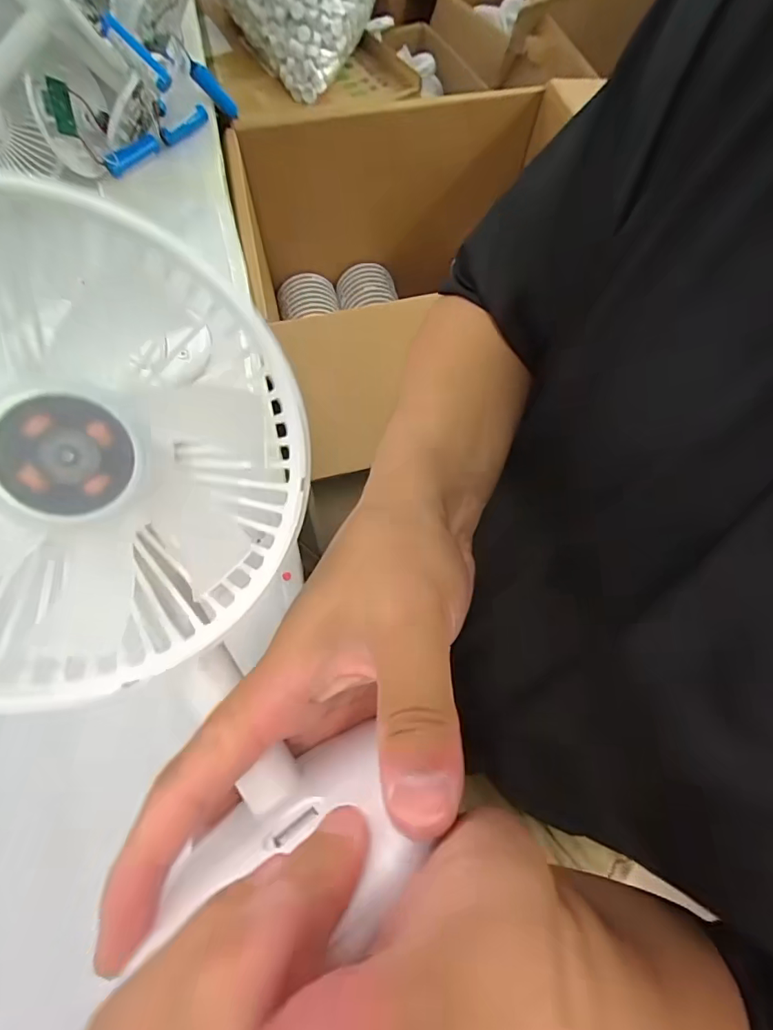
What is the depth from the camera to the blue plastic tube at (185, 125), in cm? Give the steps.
Edges: (161, 141), (207, 112)
True span across the line of sight ≈ 6.6 cm
Apparent span = √((207 - 161)² + (141 - 112)²) = 54 px
Focal length ≈ 480 px
Distance from the camera = focal length · true span / apparent span = 480 · 6.6 / 54 = 58.7 cm
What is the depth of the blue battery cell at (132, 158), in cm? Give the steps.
Edges: (106, 169), (160, 139)
True span across the line of sight ≈ 7.3 cm
Apparent span = √((160 - 106)² + (169 - 139)²) = 62 px
Distance from the camera = focal length · true span / apparent span = 480 · 7.3 / 62 = 56.5 cm
